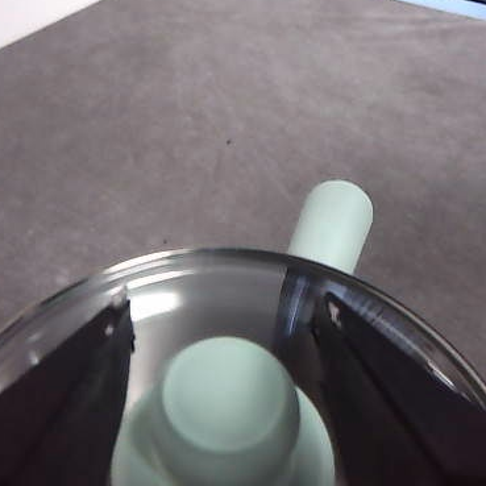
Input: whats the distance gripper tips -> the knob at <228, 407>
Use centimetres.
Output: 1.8 cm.
